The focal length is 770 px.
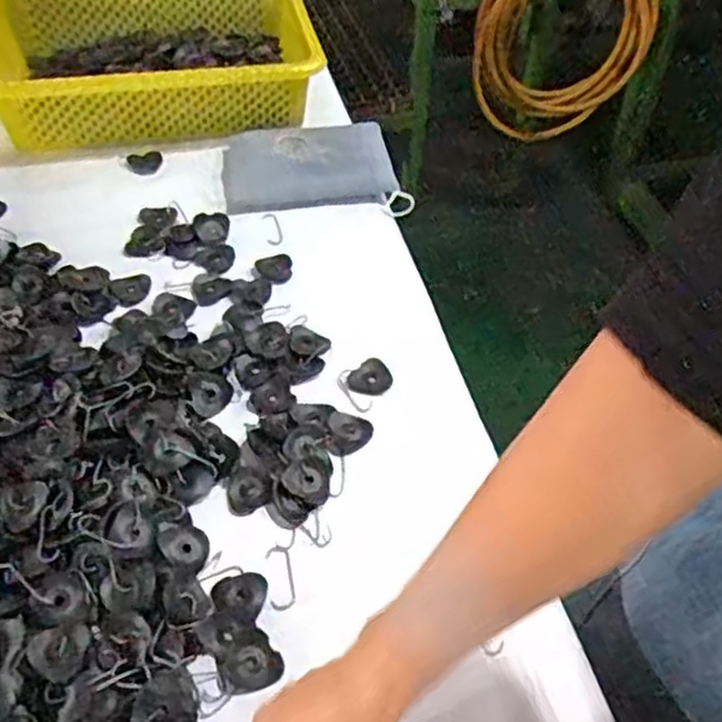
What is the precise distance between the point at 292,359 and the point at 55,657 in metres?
0.28

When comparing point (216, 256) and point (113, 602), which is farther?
point (216, 256)

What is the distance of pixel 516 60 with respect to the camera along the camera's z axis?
4.988 ft

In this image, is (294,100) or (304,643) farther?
(294,100)

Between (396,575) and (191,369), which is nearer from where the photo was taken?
(396,575)

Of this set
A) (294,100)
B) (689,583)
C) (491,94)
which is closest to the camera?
(689,583)

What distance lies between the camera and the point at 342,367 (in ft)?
2.10

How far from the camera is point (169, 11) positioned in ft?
3.19

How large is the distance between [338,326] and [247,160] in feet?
0.79

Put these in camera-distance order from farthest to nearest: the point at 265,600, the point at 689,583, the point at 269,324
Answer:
the point at 269,324, the point at 265,600, the point at 689,583

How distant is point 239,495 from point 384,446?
0.12 metres

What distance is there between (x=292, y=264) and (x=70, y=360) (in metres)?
0.22

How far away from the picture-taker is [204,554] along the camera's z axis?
51.9 centimetres

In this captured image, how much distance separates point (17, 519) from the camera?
1.686 ft

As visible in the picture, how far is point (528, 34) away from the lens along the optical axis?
4.903 feet

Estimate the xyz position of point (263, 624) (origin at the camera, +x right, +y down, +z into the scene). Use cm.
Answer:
(-6.3, 16.9, 49.4)

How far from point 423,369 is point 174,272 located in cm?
25.1

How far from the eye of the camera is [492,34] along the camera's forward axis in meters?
1.46

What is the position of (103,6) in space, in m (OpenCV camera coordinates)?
(-0.312, -0.430, 0.945)

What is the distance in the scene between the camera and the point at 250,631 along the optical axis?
0.49m

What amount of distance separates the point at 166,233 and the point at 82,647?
1.330 ft

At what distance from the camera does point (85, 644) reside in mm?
467

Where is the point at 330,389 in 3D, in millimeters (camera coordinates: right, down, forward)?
(-25, 23, 627)
